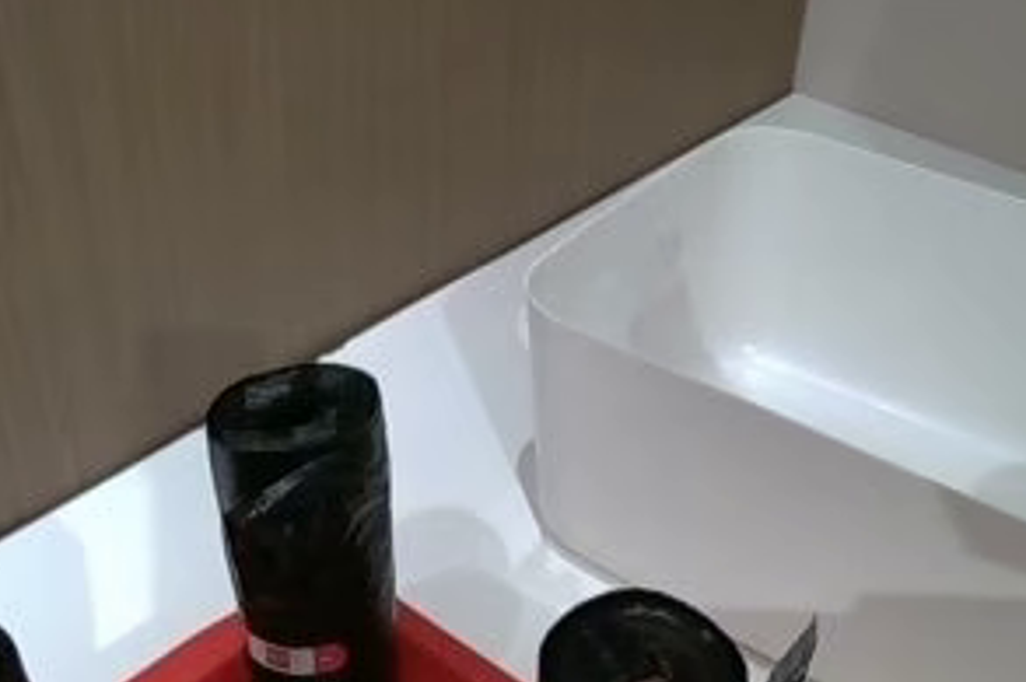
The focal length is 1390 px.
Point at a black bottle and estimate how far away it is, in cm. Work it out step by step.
Location: (309, 578)
Edge pixels: (241, 605), (393, 583)
Size in the image = sqrt((393 - 241)^2 + (605 - 583)^2) = 154 px
Actual size: about 4.3 cm
Distance = focal length * actual size / size in the image = 1390 * 4.3 / 154 = 38.8 cm
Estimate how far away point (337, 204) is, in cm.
63.2
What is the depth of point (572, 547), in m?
0.556
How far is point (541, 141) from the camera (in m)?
0.733
